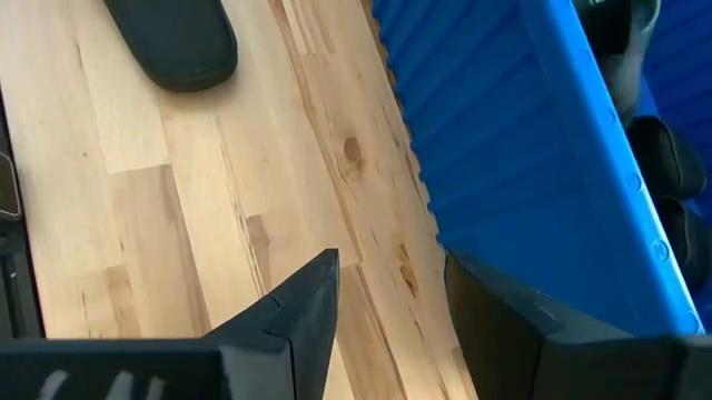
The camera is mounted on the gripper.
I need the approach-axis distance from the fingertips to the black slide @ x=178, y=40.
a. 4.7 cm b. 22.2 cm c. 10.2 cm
b
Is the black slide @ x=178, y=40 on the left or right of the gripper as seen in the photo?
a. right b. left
b
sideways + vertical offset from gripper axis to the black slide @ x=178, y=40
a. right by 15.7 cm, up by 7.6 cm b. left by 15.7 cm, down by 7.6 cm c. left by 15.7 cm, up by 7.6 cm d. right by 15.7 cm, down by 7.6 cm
c
